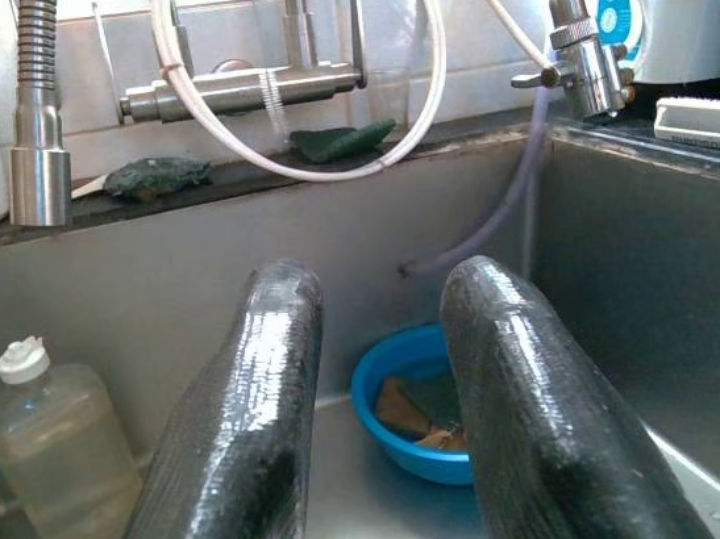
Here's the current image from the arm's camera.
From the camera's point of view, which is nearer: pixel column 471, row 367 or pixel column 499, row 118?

Pixel column 471, row 367

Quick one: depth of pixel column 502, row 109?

49.9 centimetres

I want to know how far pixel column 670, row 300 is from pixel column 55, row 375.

42.6 centimetres

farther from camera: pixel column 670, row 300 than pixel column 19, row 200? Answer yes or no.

Yes

